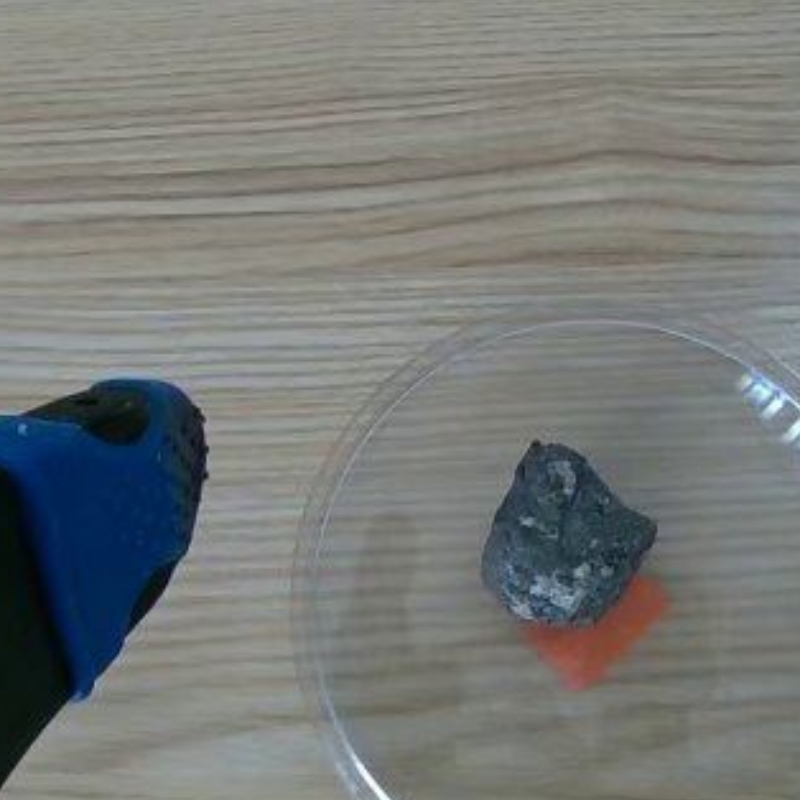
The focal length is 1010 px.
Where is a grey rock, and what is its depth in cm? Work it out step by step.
Location: (566, 546)
Edges: (518, 617), (601, 480)
Size in the image = √((601 - 518)² + (617 - 480)²) = 160 px
True size ≈ 2.5 cm
Distance from the camera = focal length × true size / size in the image = 1010 × 2.5 / 160 = 15.8 cm
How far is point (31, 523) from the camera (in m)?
0.09
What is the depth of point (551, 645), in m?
0.17
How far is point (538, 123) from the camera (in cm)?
18.7
